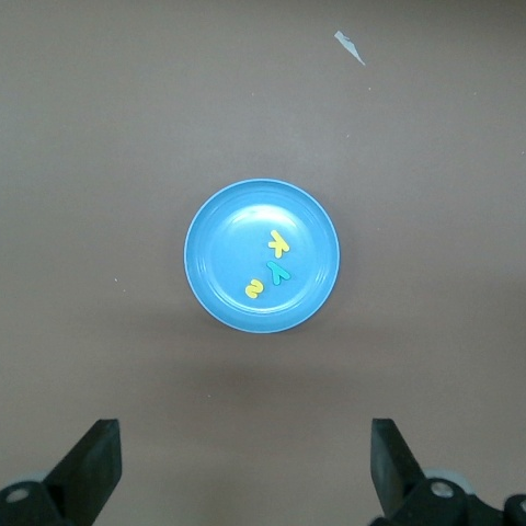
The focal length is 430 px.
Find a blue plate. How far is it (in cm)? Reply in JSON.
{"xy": [262, 243], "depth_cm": 55.7}
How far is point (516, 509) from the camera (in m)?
0.096
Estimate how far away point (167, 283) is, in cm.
57.0
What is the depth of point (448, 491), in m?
0.102
